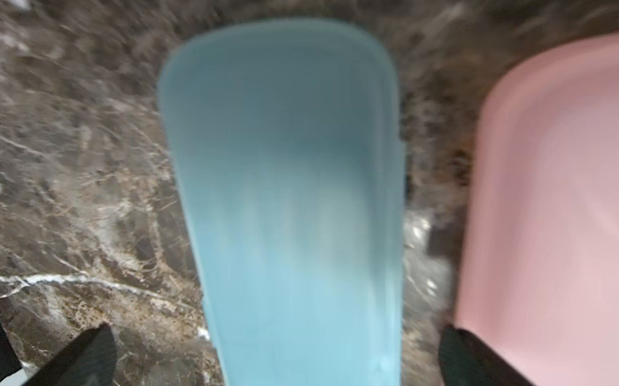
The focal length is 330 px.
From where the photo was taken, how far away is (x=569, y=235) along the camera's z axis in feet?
0.350

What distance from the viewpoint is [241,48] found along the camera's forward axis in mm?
105

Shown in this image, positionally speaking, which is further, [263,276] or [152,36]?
[263,276]

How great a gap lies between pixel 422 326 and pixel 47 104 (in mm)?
185

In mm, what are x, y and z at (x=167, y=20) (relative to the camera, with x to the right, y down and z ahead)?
(-50, -58, 107)

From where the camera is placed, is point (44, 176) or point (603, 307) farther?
point (44, 176)

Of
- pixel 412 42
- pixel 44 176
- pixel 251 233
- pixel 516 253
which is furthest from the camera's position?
pixel 44 176

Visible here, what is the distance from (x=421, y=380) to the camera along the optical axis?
0.148 meters

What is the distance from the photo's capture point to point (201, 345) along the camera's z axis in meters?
0.181

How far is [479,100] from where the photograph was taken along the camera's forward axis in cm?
9.6

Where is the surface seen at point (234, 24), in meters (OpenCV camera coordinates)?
(-0.025, -0.053, 0.103)

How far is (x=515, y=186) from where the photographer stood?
0.104 m

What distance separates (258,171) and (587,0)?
0.104m

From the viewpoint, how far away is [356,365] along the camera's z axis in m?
0.155

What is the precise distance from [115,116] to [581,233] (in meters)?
0.170

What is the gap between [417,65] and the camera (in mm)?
96

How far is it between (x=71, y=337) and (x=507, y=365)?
25.2 cm

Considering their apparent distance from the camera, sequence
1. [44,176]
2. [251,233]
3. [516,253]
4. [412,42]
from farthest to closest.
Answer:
[44,176]
[251,233]
[516,253]
[412,42]

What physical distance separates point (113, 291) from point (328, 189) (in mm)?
144

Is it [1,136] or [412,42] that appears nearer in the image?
[412,42]

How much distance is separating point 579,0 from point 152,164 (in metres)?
0.149

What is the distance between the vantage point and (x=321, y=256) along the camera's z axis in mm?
134

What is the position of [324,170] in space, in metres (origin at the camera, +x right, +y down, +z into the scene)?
(0.005, -0.008, 0.118)
